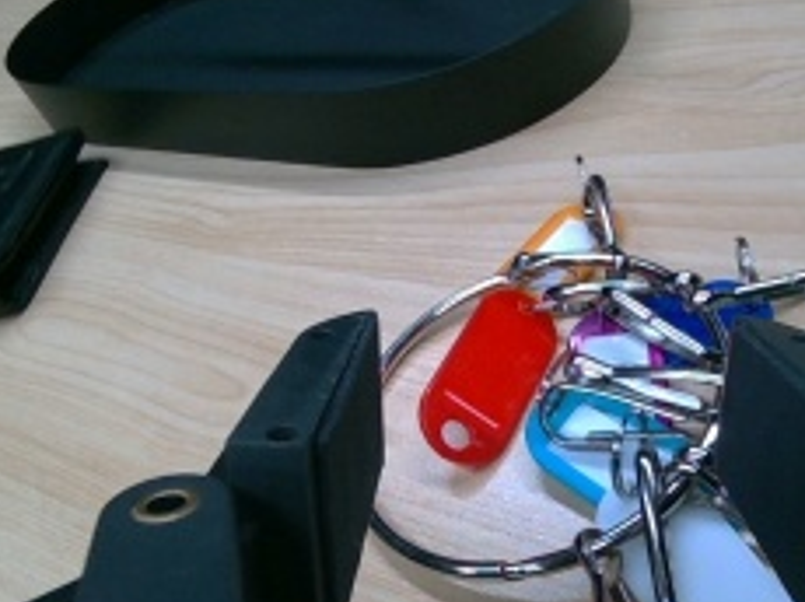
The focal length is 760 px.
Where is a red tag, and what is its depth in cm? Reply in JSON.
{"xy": [481, 390], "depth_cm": 17.0}
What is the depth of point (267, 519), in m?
0.073
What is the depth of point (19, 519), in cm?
19.4
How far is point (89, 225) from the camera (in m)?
0.283
